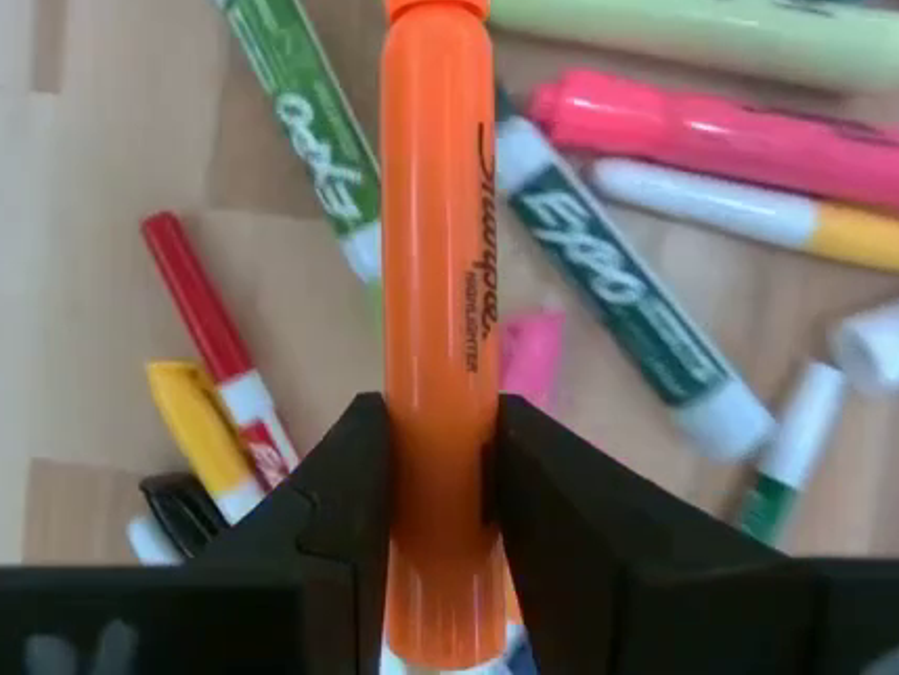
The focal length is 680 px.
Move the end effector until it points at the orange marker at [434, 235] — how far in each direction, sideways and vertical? Left by 0.2 cm and up by 3.2 cm.
